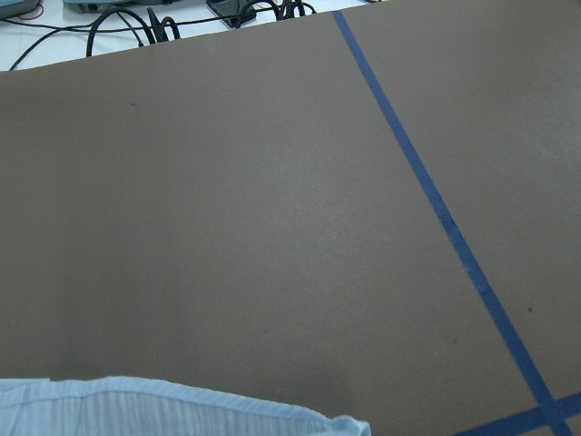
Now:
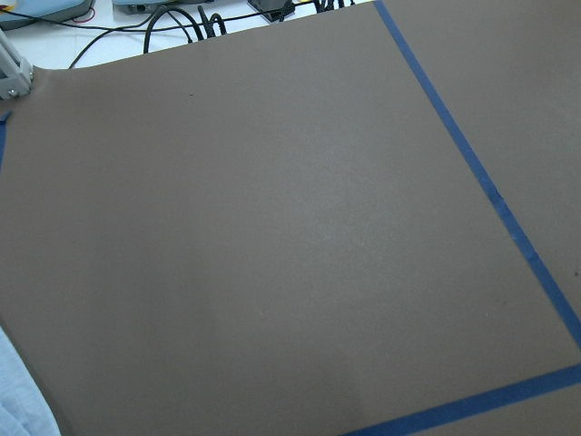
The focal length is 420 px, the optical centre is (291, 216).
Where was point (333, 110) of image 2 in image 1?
[285, 126]
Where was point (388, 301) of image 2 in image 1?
[332, 338]
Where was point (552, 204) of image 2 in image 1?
[507, 233]
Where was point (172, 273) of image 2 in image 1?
[96, 305]
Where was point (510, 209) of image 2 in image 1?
[464, 237]
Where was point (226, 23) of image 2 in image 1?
[181, 27]
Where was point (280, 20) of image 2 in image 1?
[237, 26]
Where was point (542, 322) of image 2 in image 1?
[494, 363]
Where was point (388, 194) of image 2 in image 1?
[339, 219]
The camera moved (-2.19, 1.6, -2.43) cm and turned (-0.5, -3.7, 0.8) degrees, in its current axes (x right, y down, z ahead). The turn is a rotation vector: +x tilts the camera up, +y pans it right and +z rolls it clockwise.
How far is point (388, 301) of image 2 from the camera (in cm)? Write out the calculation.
In image 1: (332, 338)
Lens distortion: small
Without the rotation = (332, 338) rotated by (0.5, 3.7, -0.8) degrees = (361, 334)
Parallax in y = 334 - 301 = 33 px
Pixels from centre = 334 - 216 = 118 px
Depth = (focal length * move down - pixels from centre * move ahead) / parallax = (420 * 1.6 - 118 * (-2.43)) / 33 = (672 - (-286.74)) / 33 = 958.74 / 33 = 29.1 cm
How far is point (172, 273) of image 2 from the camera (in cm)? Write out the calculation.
In image 1: (96, 305)
Lens distortion: small
Without the rotation = (96, 305) rotated by (0.5, 3.7, -0.8) degrees = (130, 301)
Parallax in x = 130 - 172 = -42 px
Pixels from centre = 130 - 291 = -161 px
Depth = (focal length * move right - pixels from centre * move ahead) / parallax = (420 * (-2.19) - (-161) * (-2.43)) / (-42) = (-919.8 - 391.23) / (-42) = -1311.03 / (-42) = 31.2 cm
